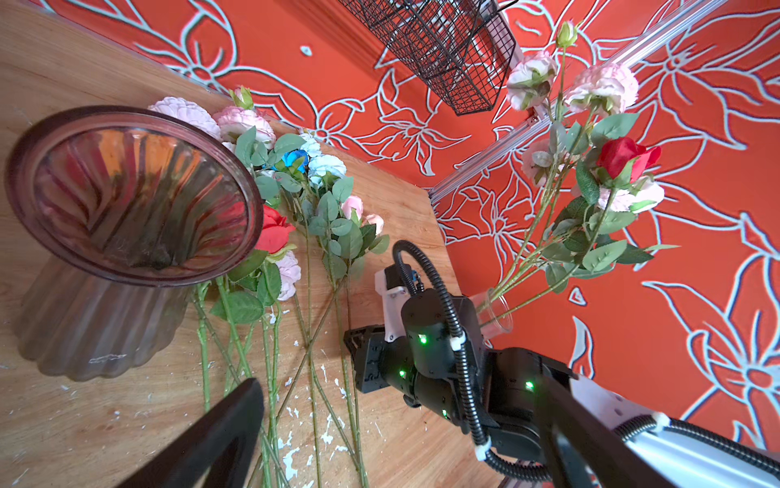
> Does the vase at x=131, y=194 fail to be farther from the lens than the pink bloom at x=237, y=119?
Yes.
> Suppose a person claims the vase is farther from the lens than the pink bloom. Is that person right or wrong?
Wrong.
> To move the vase farther from the frame's centre, would a right or left pan of the camera help?
Right.
> If grasping right here misses the pink bloom, should the retry be further to the right or left in the camera view?
Left.
> If the vase rolls and bumps the red rose at x=274, y=236, does the red rose at x=274, y=236 get pushed left or right as the camera sees it?
Right.
> Of right or left, which half of the picture lacks the pink bloom?
Right.
